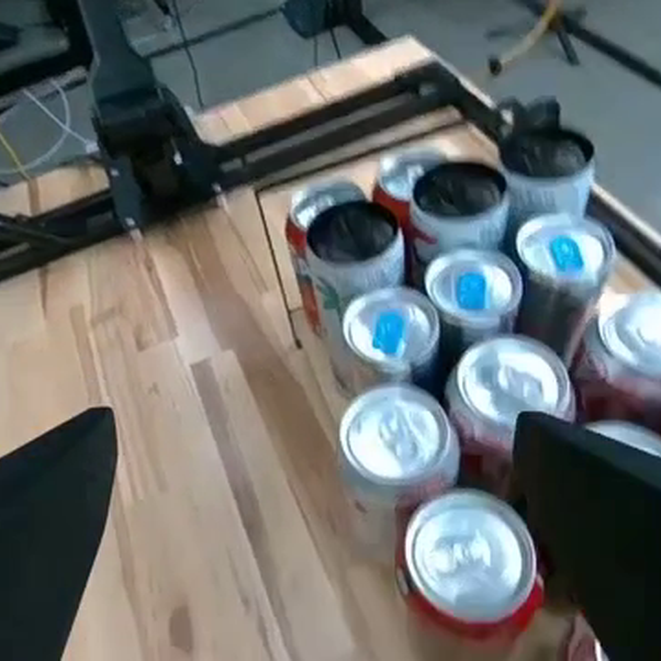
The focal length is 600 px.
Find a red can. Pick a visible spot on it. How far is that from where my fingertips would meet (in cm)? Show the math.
Where the fingertips would meet: at (331, 430), depth ≈ 10.9 cm
Red can: at (469, 577), depth ≈ 25.0 cm
Ahead = object depth - fingertip depth = 25.0 - 10.9 = 14.1 cm
Right of the fingertips ≈ 7.2 cm
Down from the fingertips ≈ 8.6 cm
Straight-line distance = √(ahead² + right² + down²) = √(14.1² + 7.2² + 8.6²) = 18.0 cm
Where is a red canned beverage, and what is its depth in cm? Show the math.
Pixel: (649, 360)
Edges: (637, 423), (657, 292)
Apparent size = √((657 - 637)² + (423 - 292)²) = 133 px
Physical size ≈ 7.2 cm
Distance from the camera = focal length · physical size / apparent size = 600 · 7.2 / 133 = 32.5 cm
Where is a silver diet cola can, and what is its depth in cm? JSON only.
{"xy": [355, 232], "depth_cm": 34.5}
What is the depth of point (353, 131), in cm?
72.7
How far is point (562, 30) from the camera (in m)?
2.350
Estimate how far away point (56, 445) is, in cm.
8.7
